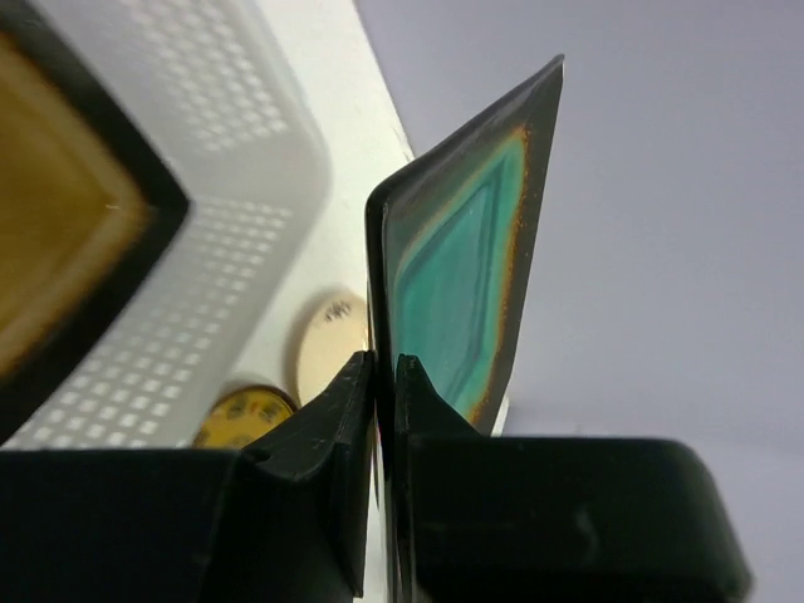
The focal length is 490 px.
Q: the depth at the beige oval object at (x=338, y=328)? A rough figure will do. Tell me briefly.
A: 52 centimetres or so.
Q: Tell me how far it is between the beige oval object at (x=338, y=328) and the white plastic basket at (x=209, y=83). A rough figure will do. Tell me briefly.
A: ~28 centimetres
